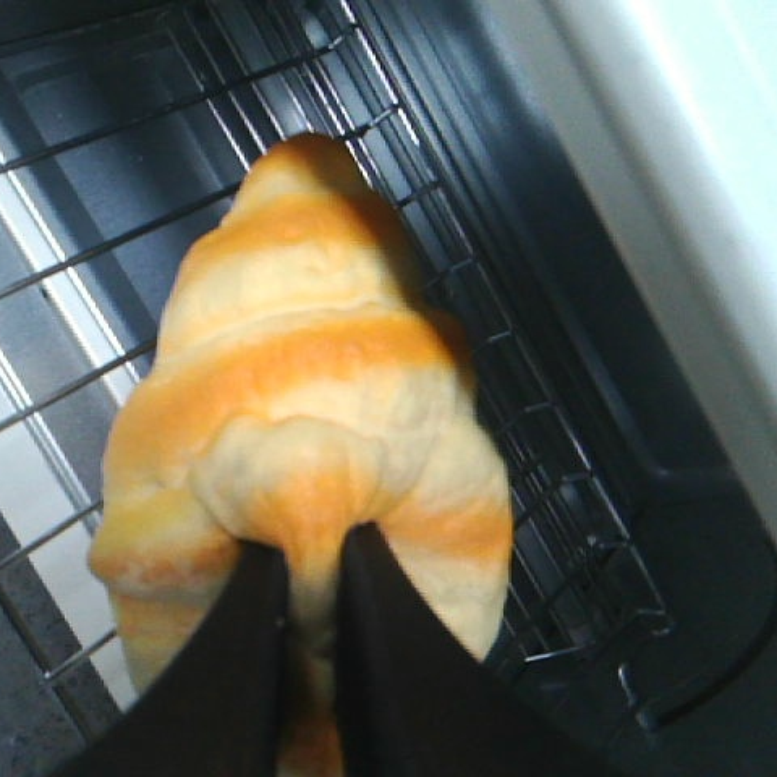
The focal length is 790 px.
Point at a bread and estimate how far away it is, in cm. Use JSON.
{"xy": [301, 411], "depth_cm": 10.9}
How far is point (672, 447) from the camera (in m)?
0.308
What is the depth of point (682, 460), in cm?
30.8
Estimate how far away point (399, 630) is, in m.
0.084
